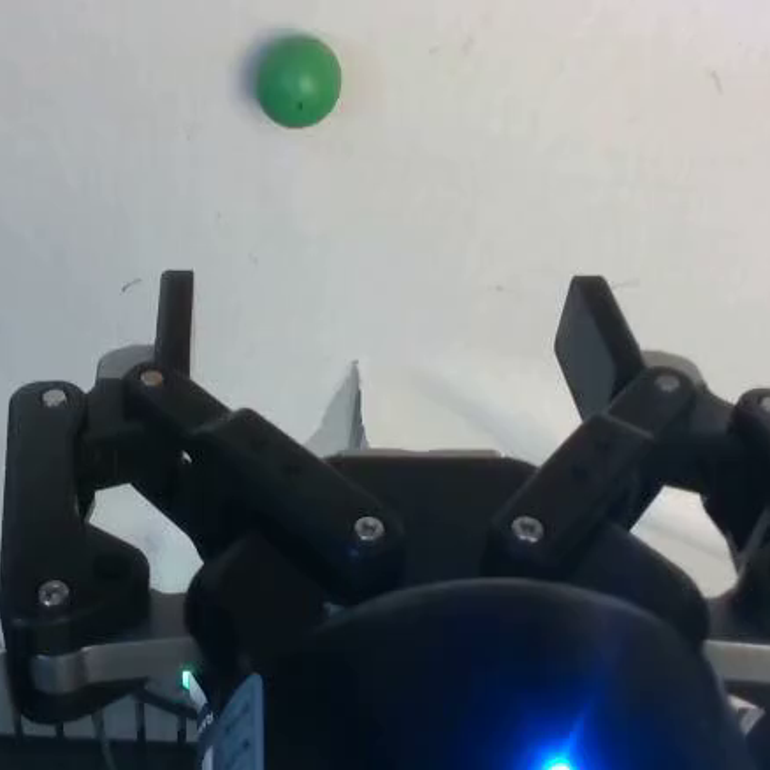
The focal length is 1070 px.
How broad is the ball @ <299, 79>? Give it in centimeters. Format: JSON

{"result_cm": 4.0}

